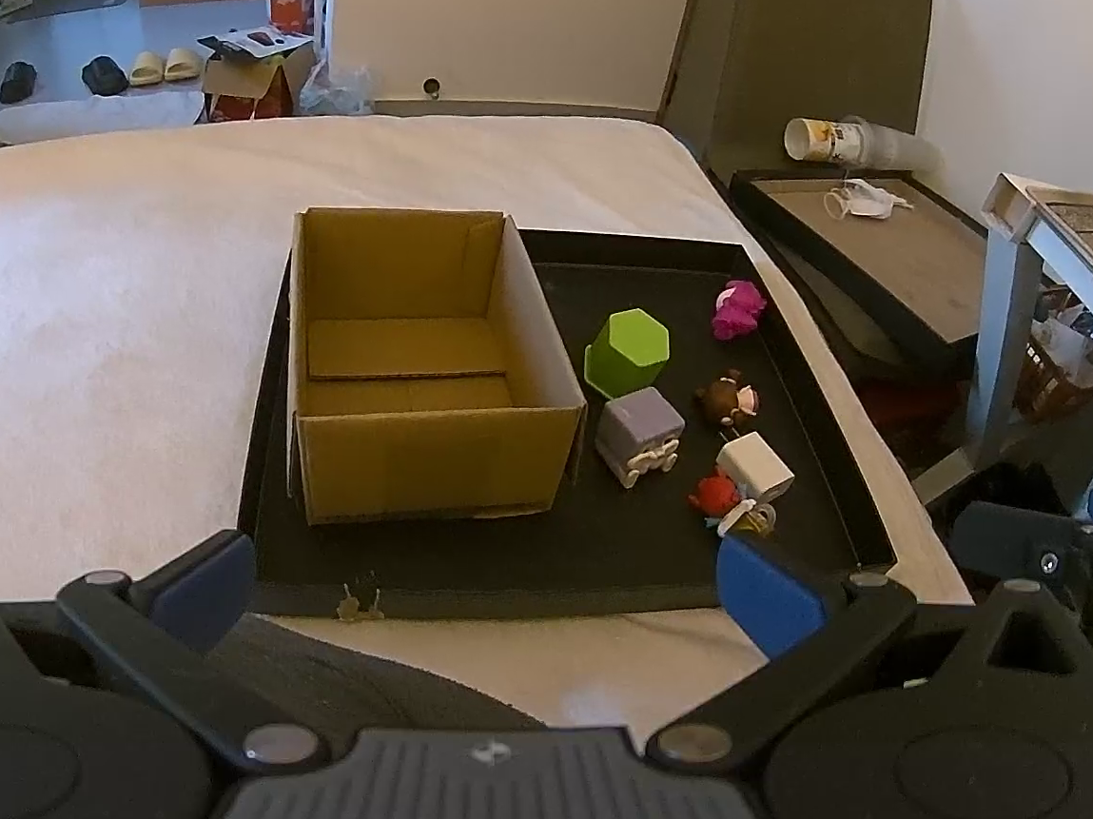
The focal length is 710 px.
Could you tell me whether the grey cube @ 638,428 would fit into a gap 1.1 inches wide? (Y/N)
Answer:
N
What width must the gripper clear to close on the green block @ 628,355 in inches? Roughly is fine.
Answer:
2
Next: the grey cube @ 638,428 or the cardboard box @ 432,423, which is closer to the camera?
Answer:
cardboard box
